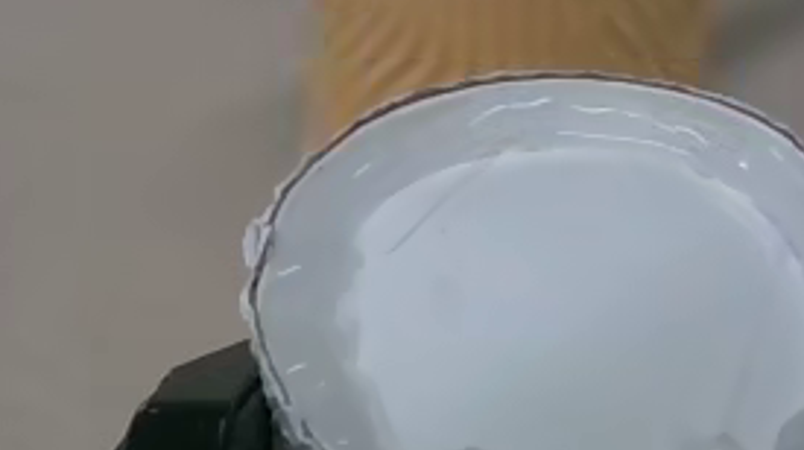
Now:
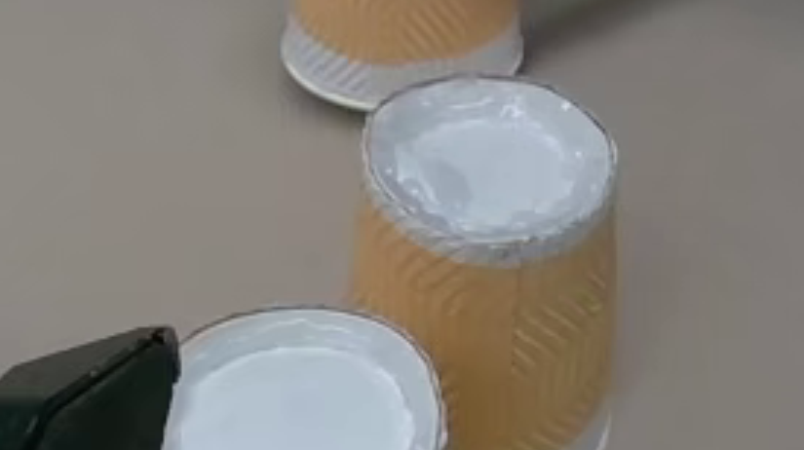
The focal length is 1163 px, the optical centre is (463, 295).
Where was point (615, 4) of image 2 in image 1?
out of view
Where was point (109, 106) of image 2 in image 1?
out of view
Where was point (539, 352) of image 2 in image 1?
[633, 50]
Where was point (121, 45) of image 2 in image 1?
out of view
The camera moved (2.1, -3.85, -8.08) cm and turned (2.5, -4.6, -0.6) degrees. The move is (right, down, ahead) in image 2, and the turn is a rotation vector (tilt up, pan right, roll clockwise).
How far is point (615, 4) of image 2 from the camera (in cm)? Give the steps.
Match in image 1: out of view, so can't triangulate
Depth by eye ≈ 40.3 cm
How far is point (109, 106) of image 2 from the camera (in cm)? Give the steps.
Match in image 1: out of view, so can't triangulate
Depth by eye ≈ 36.3 cm
